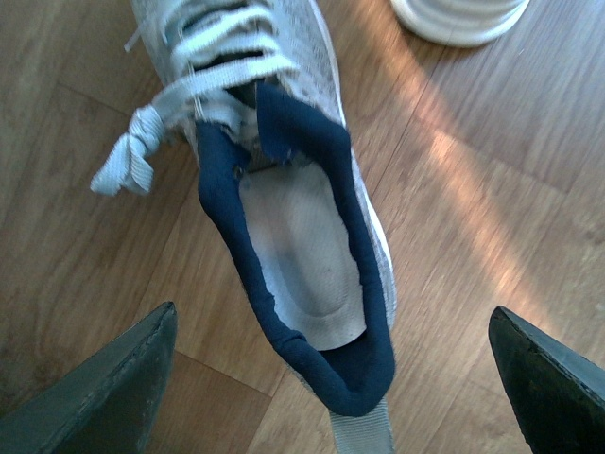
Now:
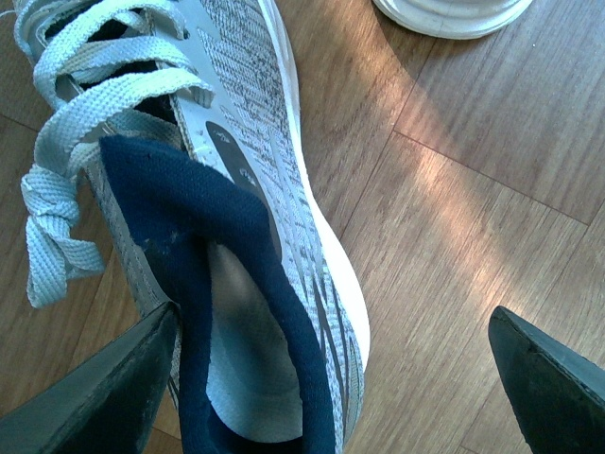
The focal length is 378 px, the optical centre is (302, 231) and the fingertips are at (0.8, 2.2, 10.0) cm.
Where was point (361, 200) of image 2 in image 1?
[386, 171]
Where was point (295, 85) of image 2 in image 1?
[337, 78]
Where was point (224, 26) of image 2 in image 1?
[297, 28]
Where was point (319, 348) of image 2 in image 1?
[373, 248]
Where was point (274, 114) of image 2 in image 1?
[330, 93]
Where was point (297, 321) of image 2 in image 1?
[360, 222]
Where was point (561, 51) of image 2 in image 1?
[542, 57]
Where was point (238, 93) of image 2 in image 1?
[310, 74]
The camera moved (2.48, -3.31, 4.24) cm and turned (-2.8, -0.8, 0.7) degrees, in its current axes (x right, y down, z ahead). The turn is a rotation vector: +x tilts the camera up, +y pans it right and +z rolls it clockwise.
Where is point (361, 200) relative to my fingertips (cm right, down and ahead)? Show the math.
Same point in image 1: (386, 171)
Lens distortion: small
Corrected for the turn = (386, 171) rotated by (2.8, 0.8, -0.7) degrees = (391, 151)
Shift in y = 151 - 200 = -49 px
Pixels from centre = 151 - 231 = -80 px
Depth = (focal length · move down - pixels from centre · move ahead) / shift = (378 · (-3.31) - (-80) · 4.24) / (-49) = (-1251.18 - (-339.2)) / (-49) = -911.98 / (-49) = 18.6 cm
Right of the camera = (x - centre x) · depth / focal length = (361 - 302) · 18.6 / 378 = 2.9 cm
Down from the camera = (y - centre y) · depth / focal length = (200 - 231) · 18.6 / 378 = -1.5 cm
From the fingertips = (right, down, depth) - fingertips = (2.9, -1.5, 18.6) - (0.8, 2.2, 10.0) = (2.1, -3.7, 8.6) cm
If I closed now, would that point be between the fingertips? no
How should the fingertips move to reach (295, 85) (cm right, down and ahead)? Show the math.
Same point in image 1: (337, 78)
Lens distortion: small
Corrected for the turn = (337, 78) rotated by (2.8, 0.8, -0.7) degrees = (341, 55)
Shift in x = 341 - 295 = 46 px
Pixels from centre = 341 - 302 = 39 px
Depth = (focal length · move right - pixels from centre · move ahead) / shift = (378 · 2.48 - 39 · 4.24) / 46 = (937.44 - 165.36) / 46 = 772.08 / 46 = 16.8 cm
Right of the camera = (x - centre x) · depth / focal length = (295 - 302) · 16.8 / 378 = -0.3 cm
Down from the camera = (y - centre y) · depth / focal length = (85 - 231) · 16.8 / 378 = -6.5 cm
From the fingertips = (right, down, depth) - fingertips = (-0.3, -6.5, 16.8) - (0.8, 2.2, 10.0) = (-1.1, -8.7, 6.8) cm
If I closed now, would that point be between the fingertips? no
